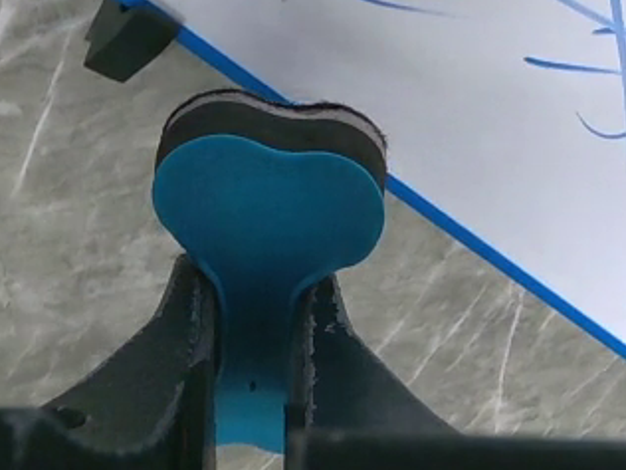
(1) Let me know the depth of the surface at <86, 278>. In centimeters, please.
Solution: 27.7 cm
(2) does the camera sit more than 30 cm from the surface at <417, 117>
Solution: no
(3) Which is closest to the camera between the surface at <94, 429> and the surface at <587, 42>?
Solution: the surface at <94, 429>
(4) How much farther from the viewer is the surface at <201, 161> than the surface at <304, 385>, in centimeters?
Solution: 2.1 cm
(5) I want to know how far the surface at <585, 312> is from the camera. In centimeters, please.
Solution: 26.4 cm
